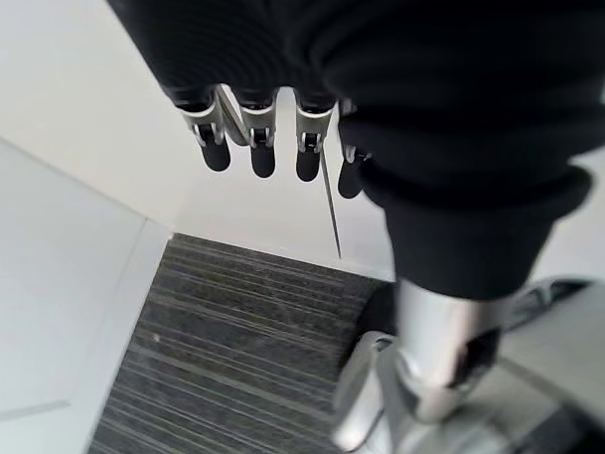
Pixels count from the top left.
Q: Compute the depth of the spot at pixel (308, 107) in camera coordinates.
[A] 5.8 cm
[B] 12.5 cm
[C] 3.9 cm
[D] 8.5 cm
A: [B]
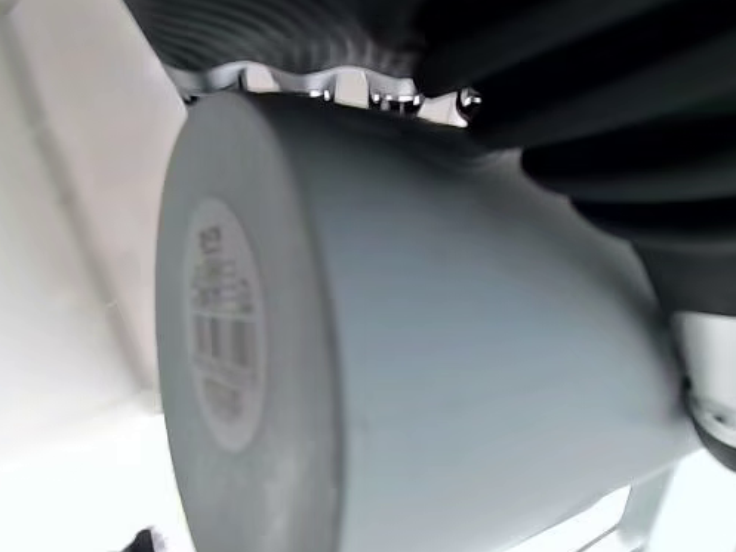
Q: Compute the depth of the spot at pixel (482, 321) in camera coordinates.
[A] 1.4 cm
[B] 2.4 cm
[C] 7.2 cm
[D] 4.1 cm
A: [C]
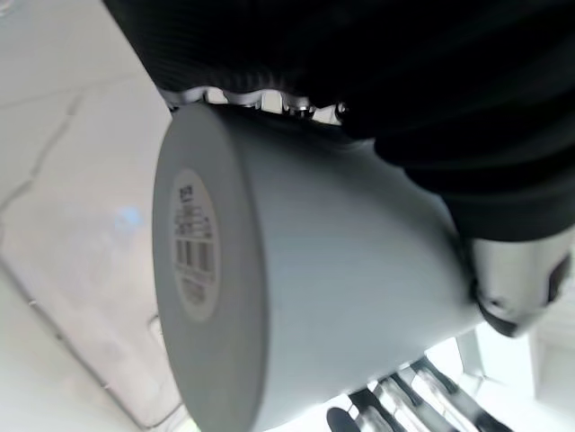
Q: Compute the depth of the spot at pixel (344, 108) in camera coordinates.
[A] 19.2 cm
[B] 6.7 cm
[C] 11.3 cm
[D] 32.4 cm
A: [B]
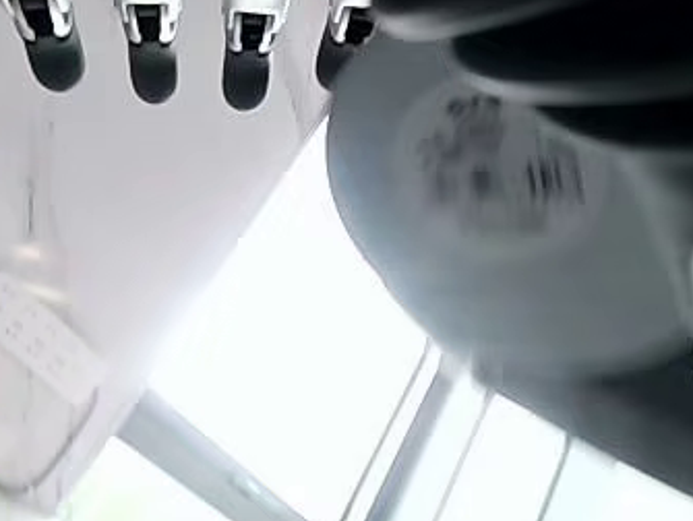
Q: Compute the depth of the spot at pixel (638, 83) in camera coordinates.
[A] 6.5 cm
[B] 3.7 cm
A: [A]
